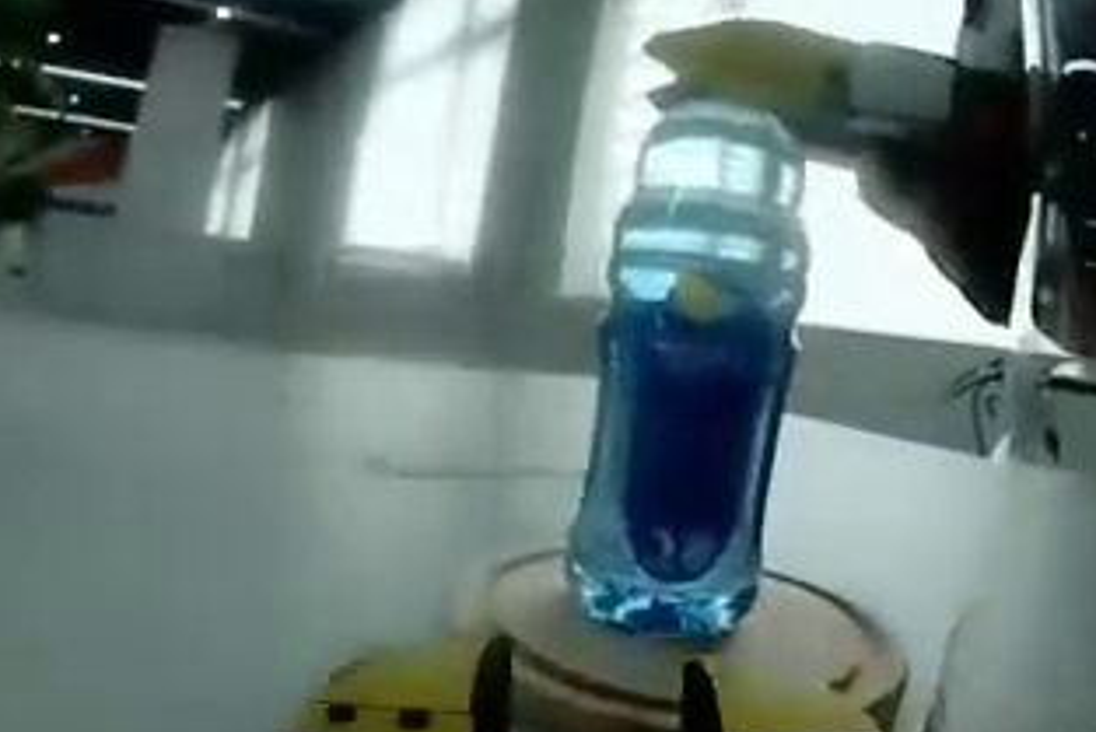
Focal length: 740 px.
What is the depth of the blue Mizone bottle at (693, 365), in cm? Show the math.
Actual span ≈ 17.6 cm
Edges: (656, 631), (731, 107)
Apparent span = √((731 − 656)² + (631 − 107)²) = 529 px
Depth = focal length × actual span ÷ apparent span = 740 × 17.6 ÷ 529 = 24.6 cm
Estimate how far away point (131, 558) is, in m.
0.246
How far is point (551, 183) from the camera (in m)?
2.585
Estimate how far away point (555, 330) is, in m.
2.430
